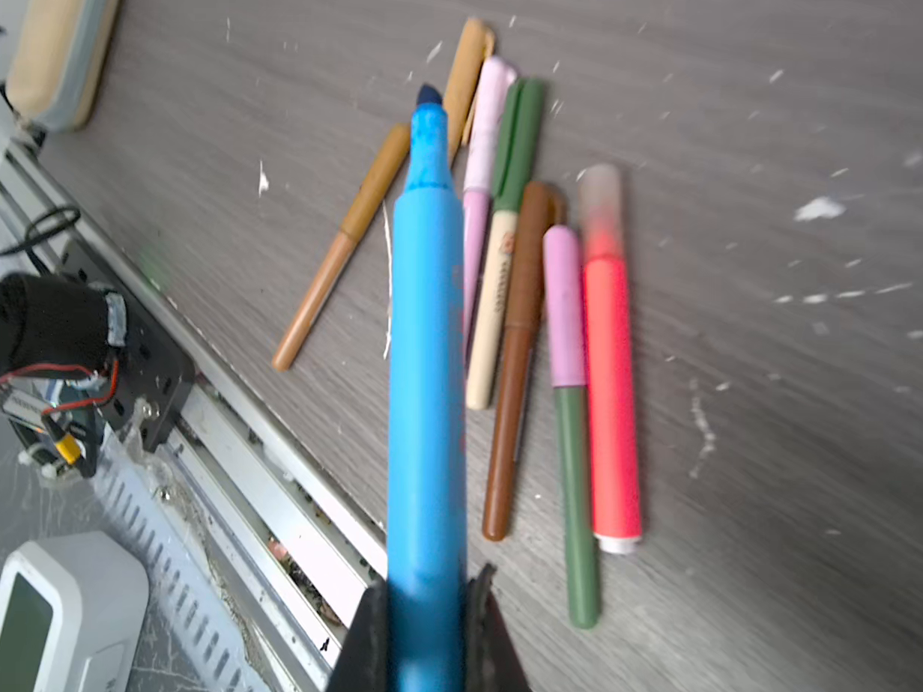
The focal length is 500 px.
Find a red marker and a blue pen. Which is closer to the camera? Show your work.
Red marker: at (600, 183), depth: about 19.7 cm
Blue pen: at (425, 473), depth: about 8.6 cm
Compare the depths: 8.6 < 19.7
Closer to the camera: blue pen
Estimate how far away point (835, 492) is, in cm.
15.5
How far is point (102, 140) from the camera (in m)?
0.43
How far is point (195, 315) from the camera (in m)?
0.33
